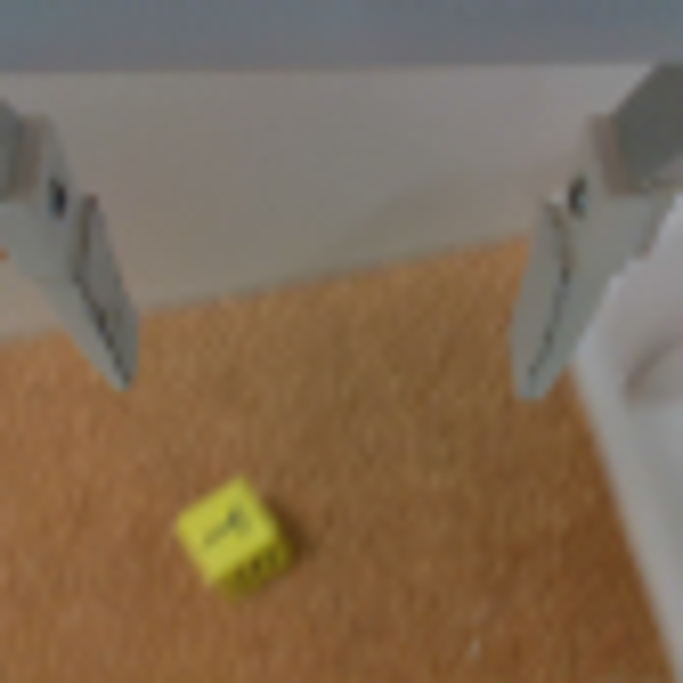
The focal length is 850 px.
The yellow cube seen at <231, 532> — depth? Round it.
about 0.37 m
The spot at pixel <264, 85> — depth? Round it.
about 0.37 m
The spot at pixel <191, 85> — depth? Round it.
about 0.36 m
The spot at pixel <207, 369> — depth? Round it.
about 0.46 m
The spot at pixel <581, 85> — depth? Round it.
about 0.39 m
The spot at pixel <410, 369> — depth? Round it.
about 0.44 m
